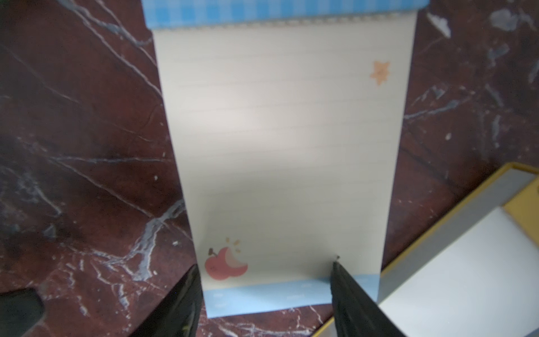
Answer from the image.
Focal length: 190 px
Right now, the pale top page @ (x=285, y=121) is 0.07 m from the gripper tips.
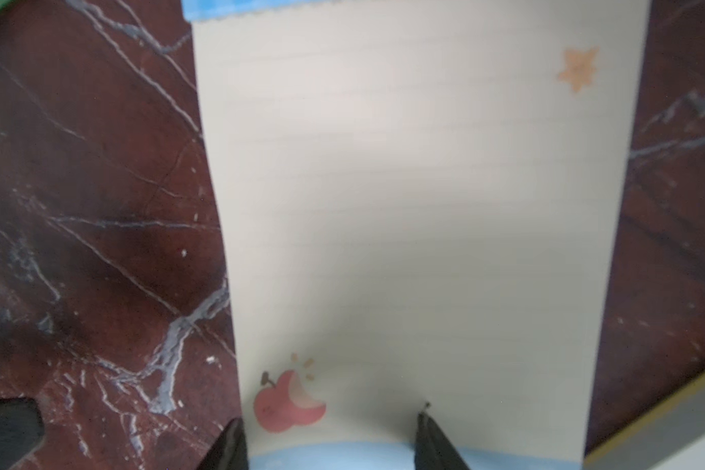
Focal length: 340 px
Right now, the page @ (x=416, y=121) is 0.08 m from the gripper tips.
